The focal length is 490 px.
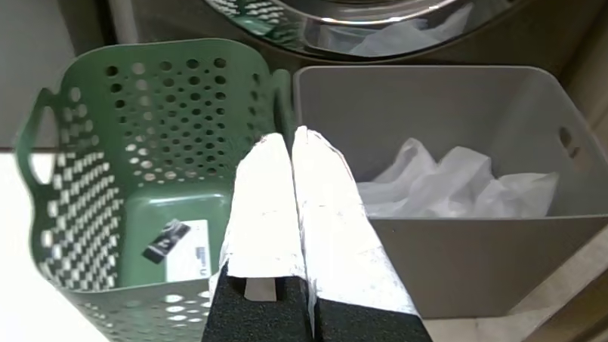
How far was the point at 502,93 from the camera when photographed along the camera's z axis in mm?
764

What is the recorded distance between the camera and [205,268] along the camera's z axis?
803mm

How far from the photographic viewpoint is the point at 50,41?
73.0cm

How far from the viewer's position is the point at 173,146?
0.813 metres

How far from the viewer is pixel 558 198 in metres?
0.706

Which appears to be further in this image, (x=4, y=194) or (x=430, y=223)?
(x=4, y=194)

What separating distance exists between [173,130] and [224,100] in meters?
0.103

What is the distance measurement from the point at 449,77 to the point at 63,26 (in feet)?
1.921

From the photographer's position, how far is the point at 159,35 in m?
0.709

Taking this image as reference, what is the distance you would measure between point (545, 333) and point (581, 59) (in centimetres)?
40.3

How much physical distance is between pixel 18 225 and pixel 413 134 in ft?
2.291

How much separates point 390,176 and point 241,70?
11.85 inches

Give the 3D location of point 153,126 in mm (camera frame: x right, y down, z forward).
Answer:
(-245, -72, 773)

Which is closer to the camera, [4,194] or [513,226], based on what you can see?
[513,226]

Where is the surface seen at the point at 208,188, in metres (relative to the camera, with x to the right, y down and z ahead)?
(-0.177, 0.032, 0.884)

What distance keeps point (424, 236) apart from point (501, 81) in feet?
0.998

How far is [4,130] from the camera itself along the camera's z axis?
2.823ft

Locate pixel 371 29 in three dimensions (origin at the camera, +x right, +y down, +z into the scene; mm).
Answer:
(88, -190, 666)

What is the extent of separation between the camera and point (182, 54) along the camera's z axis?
69.8cm

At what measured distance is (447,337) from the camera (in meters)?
0.780
